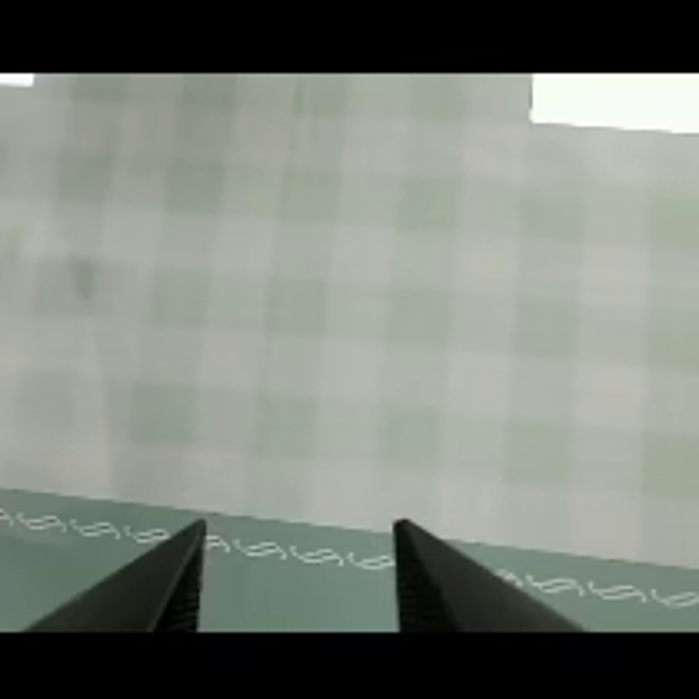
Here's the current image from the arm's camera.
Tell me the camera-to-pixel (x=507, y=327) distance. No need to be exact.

Maybe 49cm.

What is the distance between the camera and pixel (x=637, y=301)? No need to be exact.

I'd say 50cm.

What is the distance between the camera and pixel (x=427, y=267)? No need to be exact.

Pixel (x=427, y=267) sits about 51cm away.

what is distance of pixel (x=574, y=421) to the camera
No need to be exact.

Somewhere near 48cm.

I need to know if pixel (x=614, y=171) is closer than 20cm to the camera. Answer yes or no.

No

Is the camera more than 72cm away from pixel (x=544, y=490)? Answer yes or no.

No

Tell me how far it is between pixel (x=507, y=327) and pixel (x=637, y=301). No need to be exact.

About 8cm apart.

